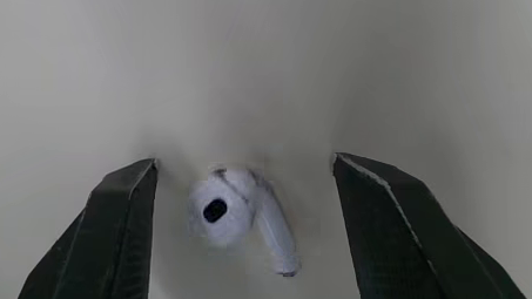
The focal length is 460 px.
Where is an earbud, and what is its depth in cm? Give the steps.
Location: (235, 197)
Opposite edges: (191, 190), (292, 233)
Size in the image = √((292 − 191)² + (233 − 190)²) = 110 px
Real size ≈ 2.5 cm
Depth = focal length × real size ÷ size in the image = 460 × 2.5 ÷ 110 = 10.5 cm
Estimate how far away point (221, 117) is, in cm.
10.0
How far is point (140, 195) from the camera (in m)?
0.086
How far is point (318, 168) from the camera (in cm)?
10.3
